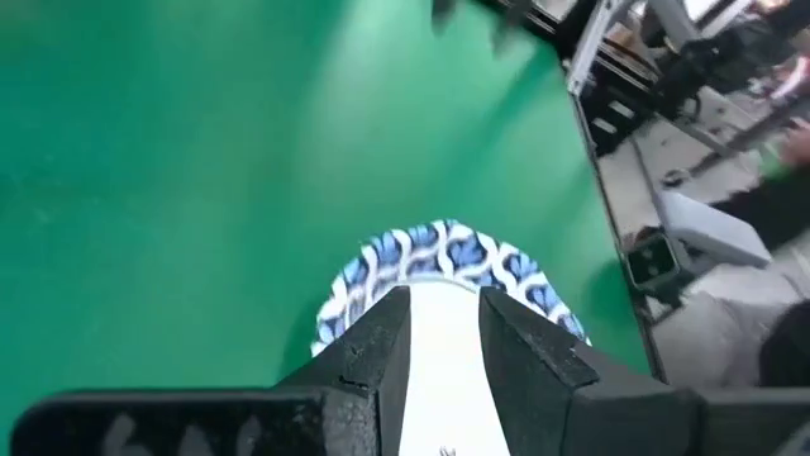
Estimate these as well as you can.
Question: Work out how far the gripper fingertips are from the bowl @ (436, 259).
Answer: The fingertips are 15.1 cm from the bowl @ (436, 259).

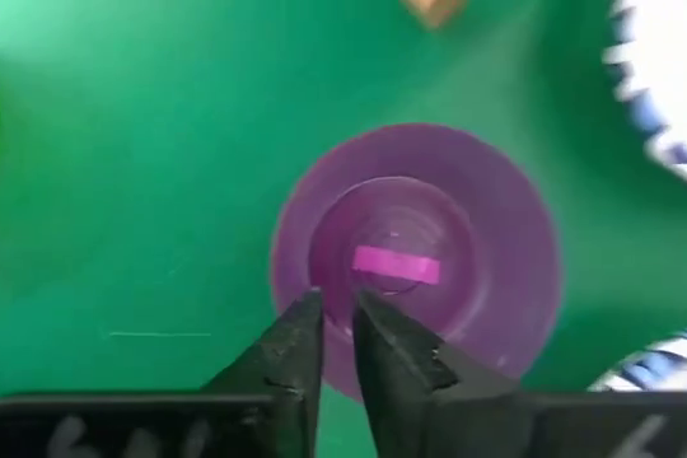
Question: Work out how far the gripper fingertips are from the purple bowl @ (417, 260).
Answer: The fingertips are 10.4 cm from the purple bowl @ (417, 260).

